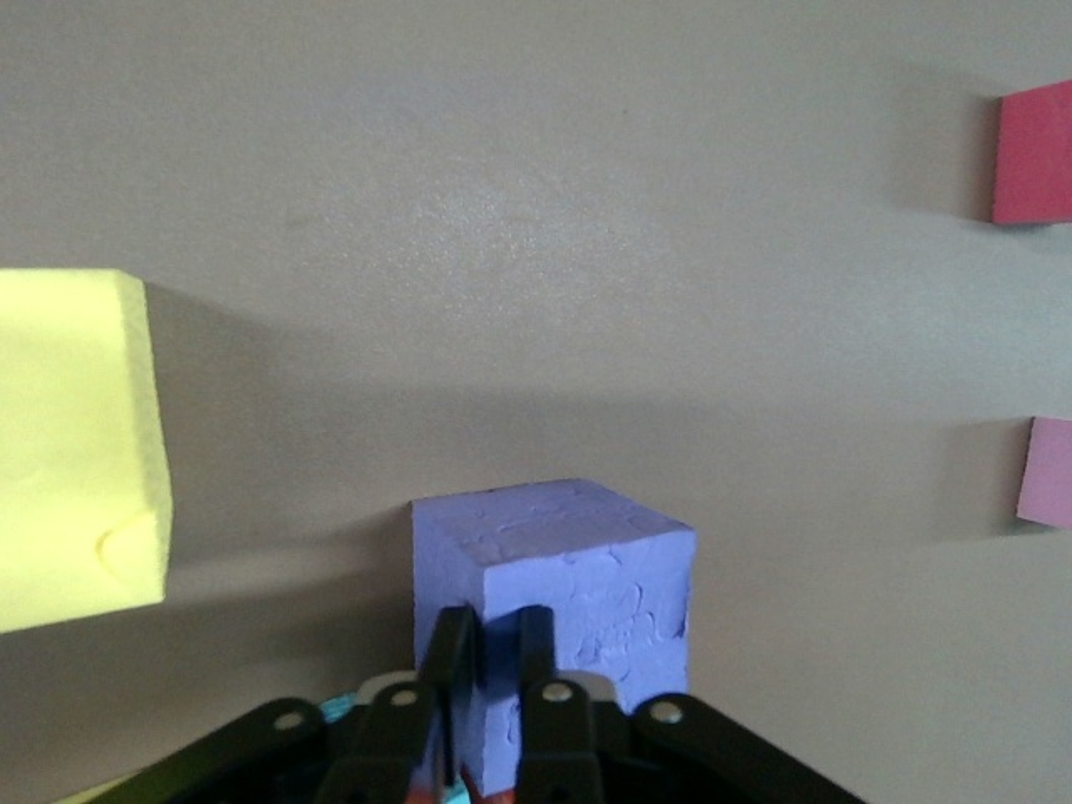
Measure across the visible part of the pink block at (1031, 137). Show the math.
Physical size ≈ 6.0 cm
Endpoints: (1031, 89), (1031, 221)
Apparent size = 221 − 89 = 132 px
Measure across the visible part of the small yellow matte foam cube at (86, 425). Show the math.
Physical size ≈ 6.0 cm
Endpoints: (86, 270), (86, 615)
Apparent size = 615 − 270 = 345 px
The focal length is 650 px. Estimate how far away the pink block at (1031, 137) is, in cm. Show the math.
Depth = focal length × physical size ÷ apparent size = 650 × 6.0 ÷ 132 = 29.5 cm
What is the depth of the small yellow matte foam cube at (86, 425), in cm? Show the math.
Depth = focal length × physical size ÷ apparent size = 650 × 6.0 ÷ 345 = 11.3 cm
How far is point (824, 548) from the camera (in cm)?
29.4
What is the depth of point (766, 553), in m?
0.28
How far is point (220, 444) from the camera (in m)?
0.17
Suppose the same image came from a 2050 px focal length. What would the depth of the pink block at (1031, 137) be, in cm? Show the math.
Depth = focal length × physical size ÷ apparent size = 2050 × 6.0 ÷ 132 = 93.2 cm
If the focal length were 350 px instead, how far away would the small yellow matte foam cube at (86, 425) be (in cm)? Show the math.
Depth = focal length × physical size ÷ apparent size = 350 × 6.0 ÷ 345 = 6.1 cm
